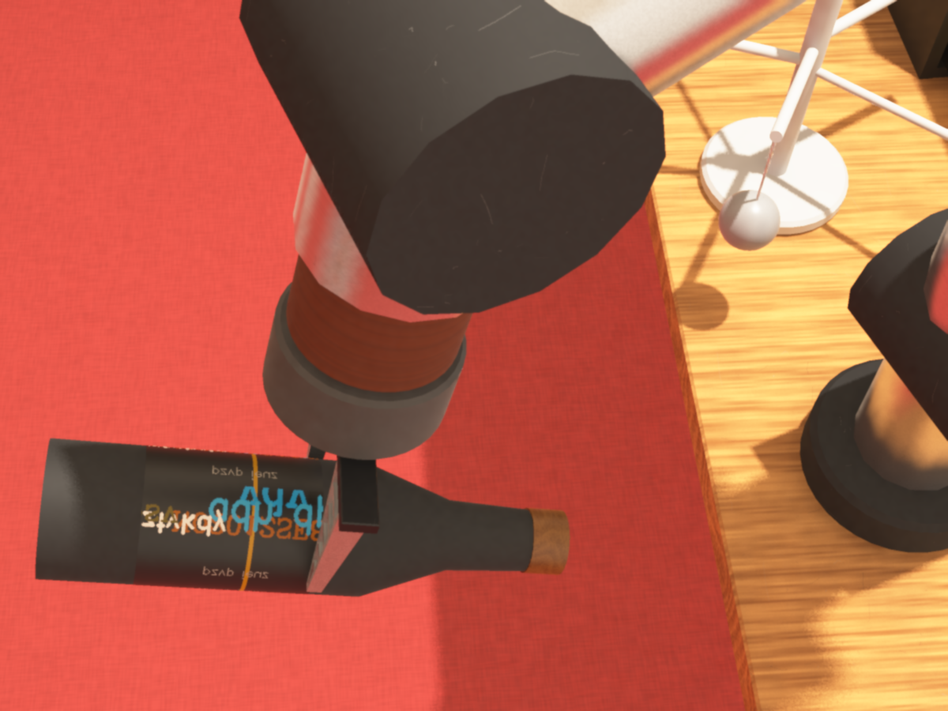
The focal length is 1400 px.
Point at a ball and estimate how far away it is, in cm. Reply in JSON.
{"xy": [749, 220], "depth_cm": 89.2}
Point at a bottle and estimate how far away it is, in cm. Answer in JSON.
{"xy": [261, 524], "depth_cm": 58.9}
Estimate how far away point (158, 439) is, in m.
1.748
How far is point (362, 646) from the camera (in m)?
1.605
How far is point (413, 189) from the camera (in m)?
0.385
